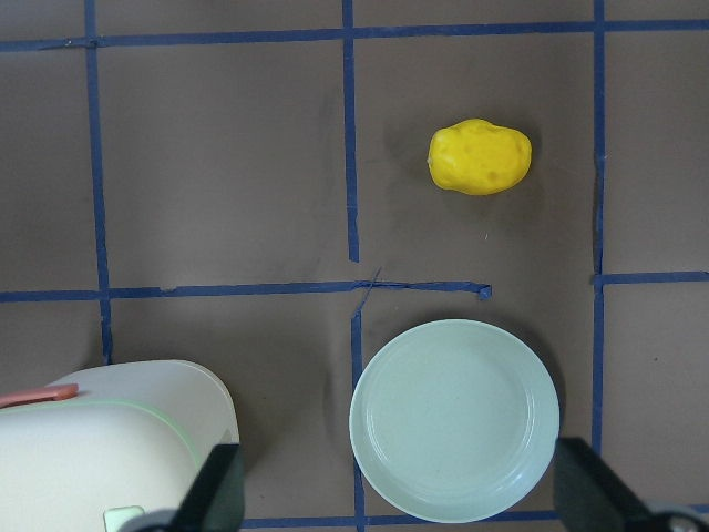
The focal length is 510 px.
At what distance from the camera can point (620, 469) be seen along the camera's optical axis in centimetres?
51.7

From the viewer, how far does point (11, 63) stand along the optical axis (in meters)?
0.483

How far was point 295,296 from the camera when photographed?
0.503 metres

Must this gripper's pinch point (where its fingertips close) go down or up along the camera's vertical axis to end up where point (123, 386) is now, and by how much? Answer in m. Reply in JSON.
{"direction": "down", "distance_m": 0.035}

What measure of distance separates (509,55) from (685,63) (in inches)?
6.67

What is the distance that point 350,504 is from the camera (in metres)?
0.519

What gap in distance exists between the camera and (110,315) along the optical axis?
504mm

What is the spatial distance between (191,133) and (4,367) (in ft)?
0.984

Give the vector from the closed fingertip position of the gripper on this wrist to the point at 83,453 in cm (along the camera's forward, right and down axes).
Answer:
(16.7, -18.8, 6.2)

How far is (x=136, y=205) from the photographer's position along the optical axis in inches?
19.51

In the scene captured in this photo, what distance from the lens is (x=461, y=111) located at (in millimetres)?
488

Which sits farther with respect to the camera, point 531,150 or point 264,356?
point 264,356

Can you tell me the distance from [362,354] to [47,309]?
31.5 cm

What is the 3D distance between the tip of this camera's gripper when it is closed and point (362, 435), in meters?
0.351

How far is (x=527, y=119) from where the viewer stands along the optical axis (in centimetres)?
48.9

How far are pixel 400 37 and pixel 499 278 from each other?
0.249 m

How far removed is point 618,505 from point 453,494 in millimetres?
433

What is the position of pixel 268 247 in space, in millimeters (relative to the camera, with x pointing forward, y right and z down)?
(499, -90, -14)

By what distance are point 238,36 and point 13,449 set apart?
384mm

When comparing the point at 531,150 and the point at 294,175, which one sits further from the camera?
the point at 294,175

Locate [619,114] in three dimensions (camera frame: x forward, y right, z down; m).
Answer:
(0.489, 0.248, -0.142)

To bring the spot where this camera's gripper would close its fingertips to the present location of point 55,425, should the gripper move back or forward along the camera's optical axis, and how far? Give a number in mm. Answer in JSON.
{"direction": "forward", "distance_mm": 174}

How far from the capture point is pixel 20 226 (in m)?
0.496

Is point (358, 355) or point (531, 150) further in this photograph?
point (358, 355)

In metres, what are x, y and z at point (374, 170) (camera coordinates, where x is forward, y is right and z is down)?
(0.493, 0.013, -0.089)
